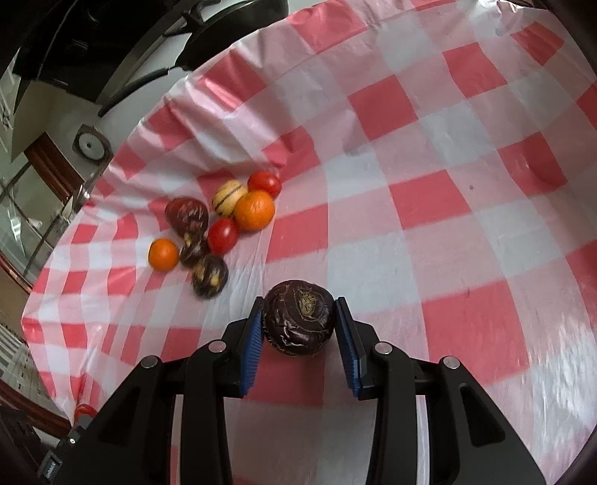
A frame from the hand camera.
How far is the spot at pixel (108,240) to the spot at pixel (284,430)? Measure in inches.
I'd say 16.6 inches.
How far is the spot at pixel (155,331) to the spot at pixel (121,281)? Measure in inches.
I'd say 7.0 inches.
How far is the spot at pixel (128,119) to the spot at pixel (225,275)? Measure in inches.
I'd say 41.7 inches.
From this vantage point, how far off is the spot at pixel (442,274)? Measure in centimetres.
Close to 11.5 centimetres.
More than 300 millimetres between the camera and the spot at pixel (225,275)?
No.
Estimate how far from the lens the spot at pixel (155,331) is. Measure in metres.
Close to 0.206 metres.
